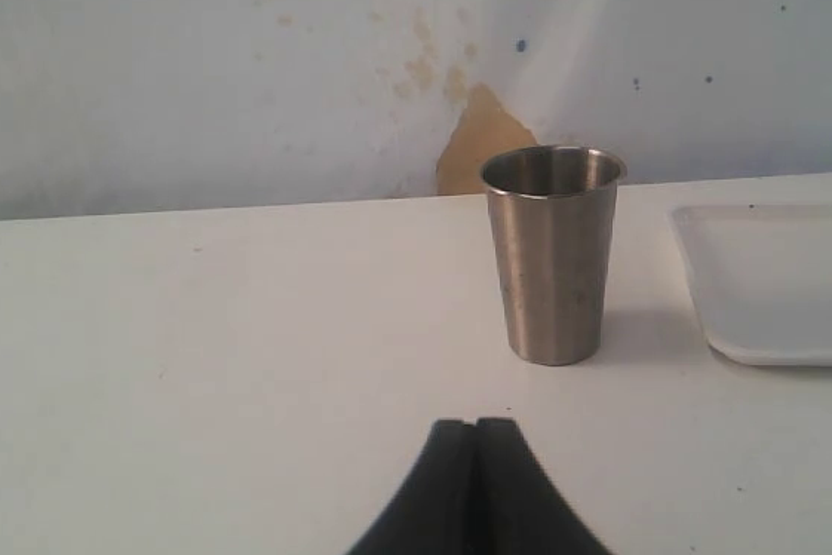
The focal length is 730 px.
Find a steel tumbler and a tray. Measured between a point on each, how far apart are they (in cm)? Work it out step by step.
Steel tumbler: pixel (552, 254), depth ≈ 42.3 cm
Tray: pixel (797, 287), depth ≈ 53.9 cm
Offset across the image ≈ 19.5 cm
Depth offset = 53.9 − 42.3 = 11.6 cm
Straight-line distance = √(offset across the image² + depth offset²) = √(19.5² + 11.6²) = 22.7 cm
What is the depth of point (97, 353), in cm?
51.6
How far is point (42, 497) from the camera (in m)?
0.392
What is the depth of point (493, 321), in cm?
52.3
